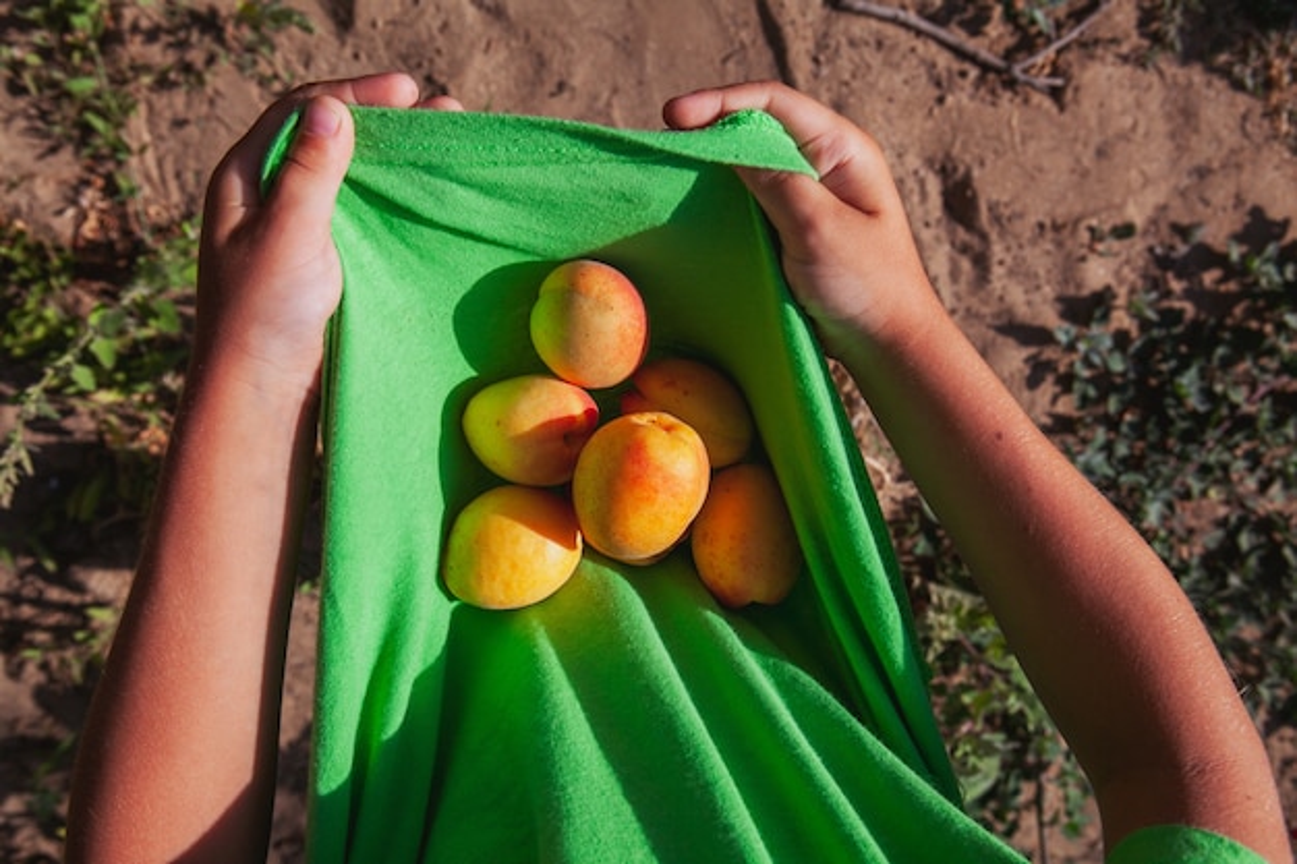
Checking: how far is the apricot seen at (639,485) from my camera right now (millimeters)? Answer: 438 mm
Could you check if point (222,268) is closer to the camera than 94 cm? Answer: yes
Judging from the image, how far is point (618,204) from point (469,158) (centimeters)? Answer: 4.9 cm
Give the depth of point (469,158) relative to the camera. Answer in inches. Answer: 16.1 in
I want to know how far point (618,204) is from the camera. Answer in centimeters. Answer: 43.2 cm
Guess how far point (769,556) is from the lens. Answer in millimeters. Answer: 465 mm
